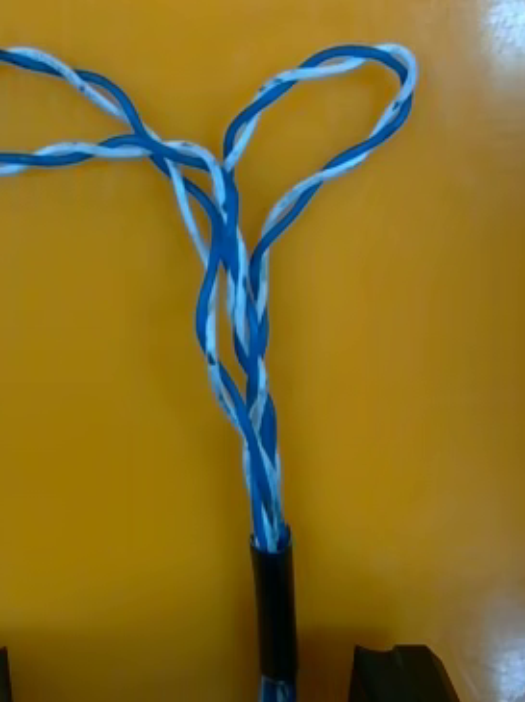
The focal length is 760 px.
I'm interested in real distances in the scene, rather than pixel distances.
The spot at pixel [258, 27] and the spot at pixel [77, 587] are 3in apart.
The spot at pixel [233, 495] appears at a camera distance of 4in.
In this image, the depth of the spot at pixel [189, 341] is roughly 4in.
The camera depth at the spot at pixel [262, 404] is 4in.
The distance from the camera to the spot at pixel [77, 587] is 4in.
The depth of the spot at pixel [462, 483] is 4in.
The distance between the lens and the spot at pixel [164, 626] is 4in.
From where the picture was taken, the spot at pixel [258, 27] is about 3in away.
